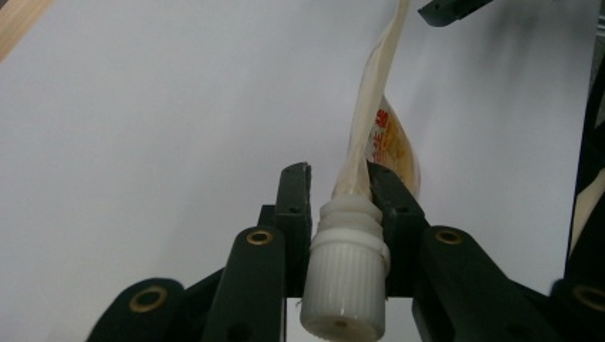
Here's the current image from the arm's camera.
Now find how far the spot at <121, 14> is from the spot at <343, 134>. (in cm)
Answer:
25.4 cm
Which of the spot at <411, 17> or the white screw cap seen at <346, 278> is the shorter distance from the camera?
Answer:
The white screw cap seen at <346, 278>
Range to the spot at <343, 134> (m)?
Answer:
0.241 m
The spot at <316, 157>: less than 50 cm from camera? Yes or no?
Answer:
Yes
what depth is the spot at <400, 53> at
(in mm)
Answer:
261 mm
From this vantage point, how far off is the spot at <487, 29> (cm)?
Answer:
26.2 cm
